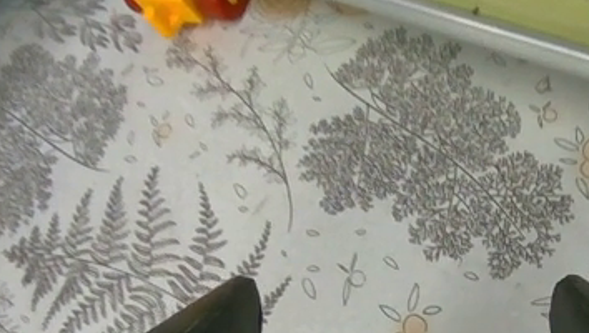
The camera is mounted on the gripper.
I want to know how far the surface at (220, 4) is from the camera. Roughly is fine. About 14 in.
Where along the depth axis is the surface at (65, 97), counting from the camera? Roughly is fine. About 16 in.
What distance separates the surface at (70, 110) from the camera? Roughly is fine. About 16 in.
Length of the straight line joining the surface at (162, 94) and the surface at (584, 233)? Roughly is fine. About 9 in.
